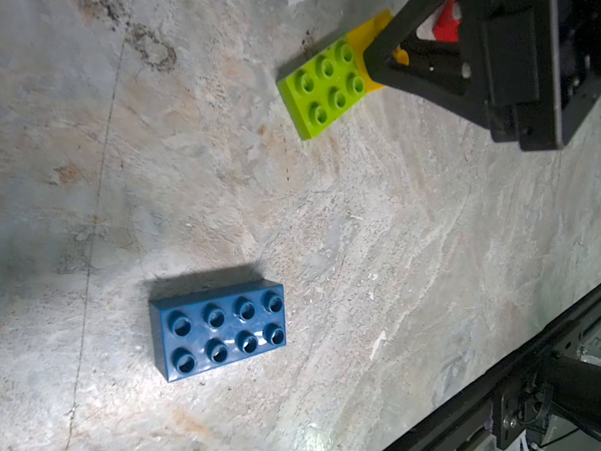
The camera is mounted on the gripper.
Q1. If we keep only the pixel columns to the right of the blue brick seen at 213,328's center, is the lime green brick seen at 322,89's center kept?
A1. yes

Q2. If the lime green brick seen at 322,89 is towed to the left on screen, is it being pulled toward the blue brick seen at 213,328?
A2. yes

